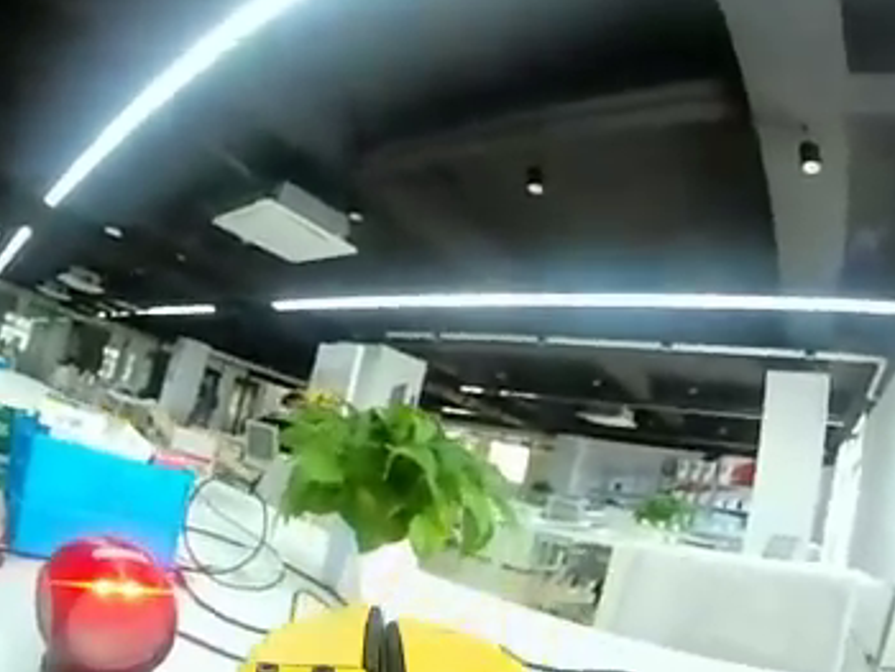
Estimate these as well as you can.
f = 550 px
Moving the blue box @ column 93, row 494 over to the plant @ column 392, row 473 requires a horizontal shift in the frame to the right.
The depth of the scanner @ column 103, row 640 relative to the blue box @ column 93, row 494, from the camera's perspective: closer.
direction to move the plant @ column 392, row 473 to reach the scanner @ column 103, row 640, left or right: left
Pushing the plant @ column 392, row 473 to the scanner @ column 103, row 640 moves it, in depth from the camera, closer
